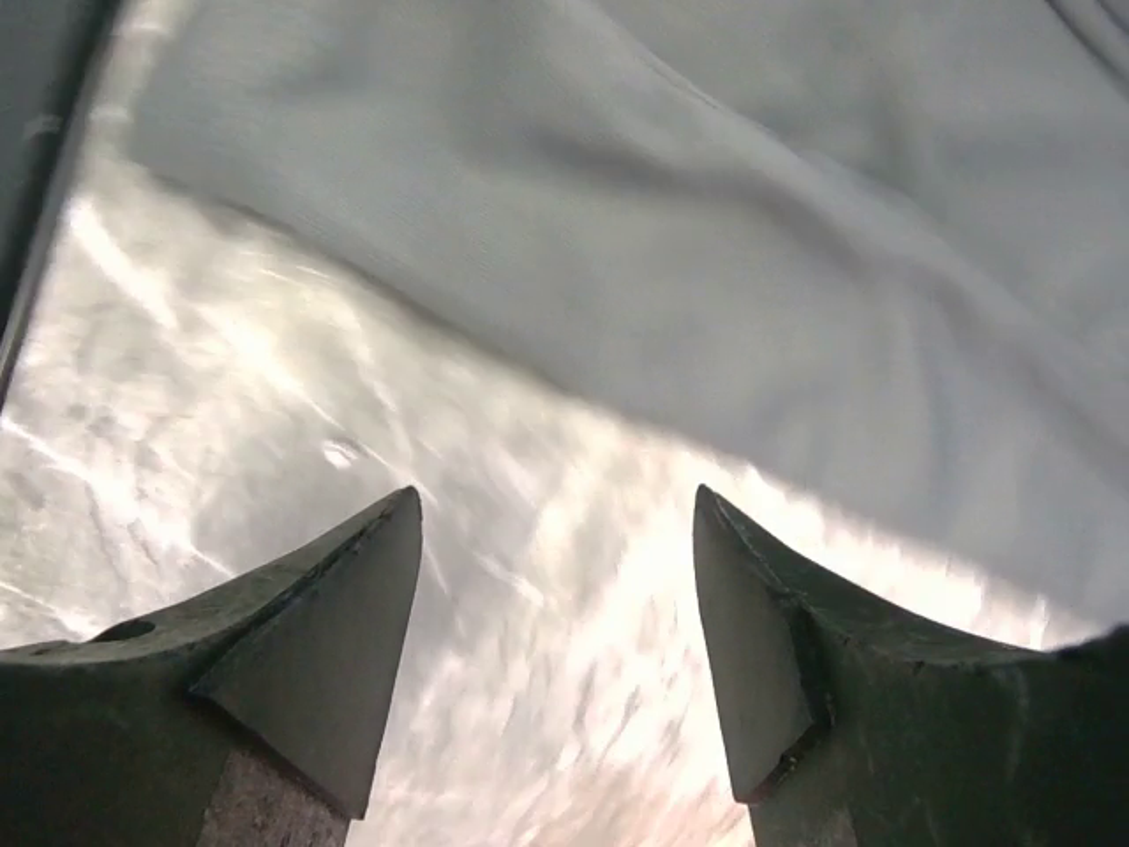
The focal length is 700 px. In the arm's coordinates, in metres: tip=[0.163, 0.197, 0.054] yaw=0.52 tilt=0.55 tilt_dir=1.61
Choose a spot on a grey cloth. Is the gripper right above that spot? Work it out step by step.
Grey cloth: pixel (814, 237)
Spot straight below the gripper: (514, 422)
Error right in the image ~ 0.086 m
Error up in the image ~ 0.046 m
Image right, in the arm's axes = (cos(yaw), sin(yaw)) = (cos(0.52), sin(0.52)) = (0.868, 0.497)
Image up, in the arm's axes = (-sin(yaw), cos(yaw)) = (-0.497, 0.868)
Move = error right * image right + error up * image up = 0.086 * (0.868, 0.497) + 0.046 * (-0.497, 0.868) = (0.052, 0.083) m
Target = tip + move = (0.163, 0.197) + (0.052, 0.083) = (0.215, 0.280) m
Length of the move = sqrt(0.052**2 + 0.083**2) = 0.098 m
Lined up (within 0.02 m)? 0.098 >= 0.02, so no
